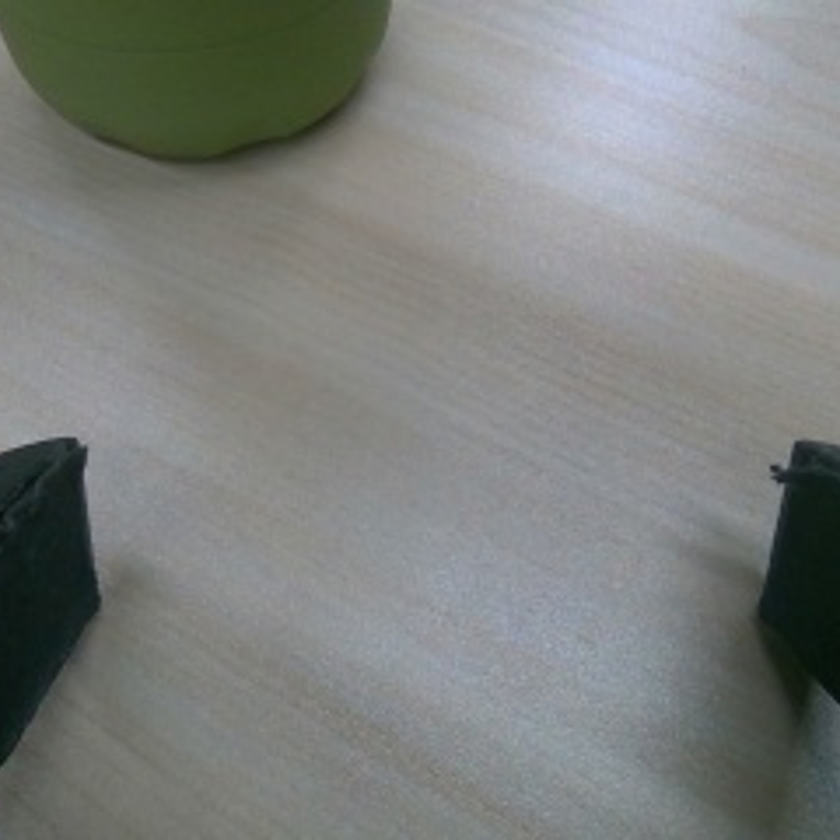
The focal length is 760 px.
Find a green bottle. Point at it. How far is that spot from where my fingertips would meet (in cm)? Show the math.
Where the fingertips would meet: pixel (415, 464), depth: about 11.2 cm
Green bottle: pixel (183, 78), depth: about 11.8 cm
Ahead = object depth - fingertip depth = 11.8 - 11.2 = 0.6 cm
Right of the fingertips: about -3.6 cm
Down from the fingertips: about -5.9 cm
Distance = sqrt(ahead^2 + right^2 + down^2) = sqrt(0.6^2 + (-3.6)^2 + (-5.9)^2) = 6.9 cm
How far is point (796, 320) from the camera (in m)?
0.123
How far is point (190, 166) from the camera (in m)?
0.138
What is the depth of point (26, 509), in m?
0.071
